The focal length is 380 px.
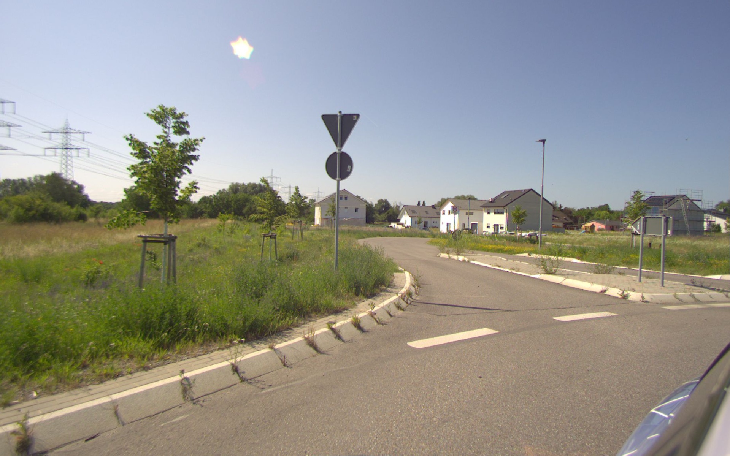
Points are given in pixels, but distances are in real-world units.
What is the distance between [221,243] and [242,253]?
3101mm

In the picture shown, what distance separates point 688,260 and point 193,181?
61.4 feet

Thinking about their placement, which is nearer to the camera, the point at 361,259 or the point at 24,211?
the point at 361,259

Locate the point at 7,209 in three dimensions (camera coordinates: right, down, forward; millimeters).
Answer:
(-43004, -1674, 46030)

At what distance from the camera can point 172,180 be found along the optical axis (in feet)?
25.1

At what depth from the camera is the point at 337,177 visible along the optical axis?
25.9ft

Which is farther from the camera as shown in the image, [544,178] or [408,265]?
[544,178]

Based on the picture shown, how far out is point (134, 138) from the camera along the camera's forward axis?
756 centimetres

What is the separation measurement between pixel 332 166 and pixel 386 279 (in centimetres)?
269

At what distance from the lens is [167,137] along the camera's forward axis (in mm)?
7972

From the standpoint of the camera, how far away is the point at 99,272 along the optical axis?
12163mm

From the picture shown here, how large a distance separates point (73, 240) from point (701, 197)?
101 m

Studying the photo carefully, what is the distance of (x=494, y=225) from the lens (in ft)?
243

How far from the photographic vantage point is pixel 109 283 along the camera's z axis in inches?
414

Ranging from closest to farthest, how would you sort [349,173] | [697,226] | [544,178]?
[349,173]
[544,178]
[697,226]

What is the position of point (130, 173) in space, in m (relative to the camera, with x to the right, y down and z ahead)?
(-4.94, -1.04, 8.12)

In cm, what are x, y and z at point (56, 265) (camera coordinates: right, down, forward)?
(-1018, 133, 1266)

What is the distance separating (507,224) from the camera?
230ft

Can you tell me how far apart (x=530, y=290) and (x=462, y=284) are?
155 centimetres

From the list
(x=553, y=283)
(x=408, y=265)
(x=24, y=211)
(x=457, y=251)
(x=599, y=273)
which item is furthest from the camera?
(x=24, y=211)

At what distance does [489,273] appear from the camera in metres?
11.7

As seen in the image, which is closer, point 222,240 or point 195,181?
point 195,181

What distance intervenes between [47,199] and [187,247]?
4761cm
